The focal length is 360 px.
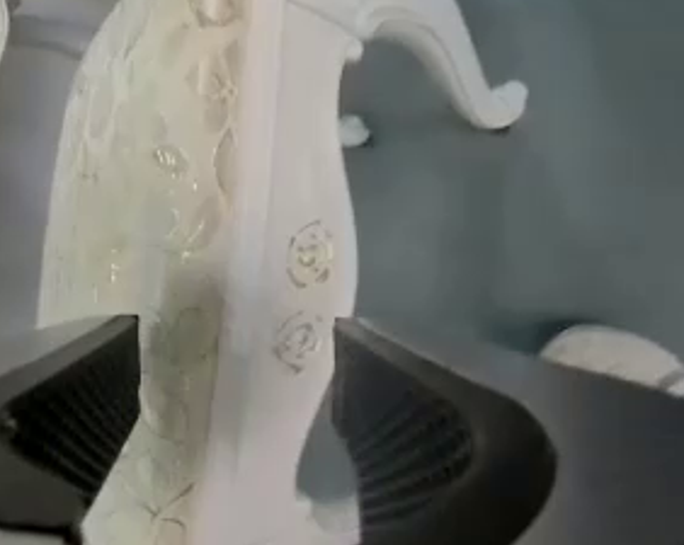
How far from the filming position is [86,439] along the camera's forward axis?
0.236 ft

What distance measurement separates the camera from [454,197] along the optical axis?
1.412 feet

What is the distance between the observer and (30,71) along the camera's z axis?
0.561 metres

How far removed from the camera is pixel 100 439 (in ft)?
0.256

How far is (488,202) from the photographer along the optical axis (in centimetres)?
40.9

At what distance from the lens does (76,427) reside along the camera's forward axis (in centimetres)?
6.8

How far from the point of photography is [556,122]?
1.174ft

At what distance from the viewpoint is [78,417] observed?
69 millimetres

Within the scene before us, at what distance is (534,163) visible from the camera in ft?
1.235
